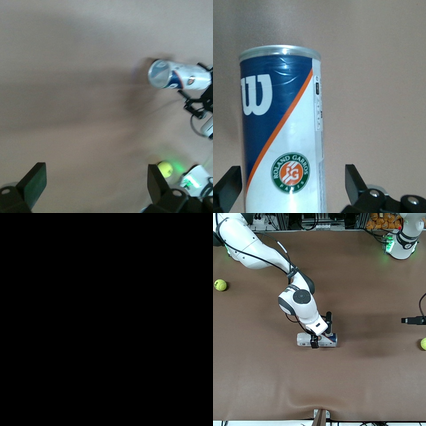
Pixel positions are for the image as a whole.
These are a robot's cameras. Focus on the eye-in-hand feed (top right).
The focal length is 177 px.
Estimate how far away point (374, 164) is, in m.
0.229
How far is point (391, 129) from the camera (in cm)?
23.5
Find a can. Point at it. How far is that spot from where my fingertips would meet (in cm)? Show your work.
Where the fingertips would meet: pixel (293, 168), depth ≈ 16.4 cm
Can: pixel (281, 131), depth ≈ 11.8 cm
Ahead = object depth - fingertip depth = 11.8 - 16.4 = -4.6 cm
Right of the fingertips ≈ -0.5 cm
Down from the fingertips ≈ -4.2 cm
Straight-line distance = sqrt(ahead^2 + right^2 + down^2) = sqrt((-4.6)^2 + (-0.5)^2 + (-4.2)^2) = 6.2 cm
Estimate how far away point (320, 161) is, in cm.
13.4
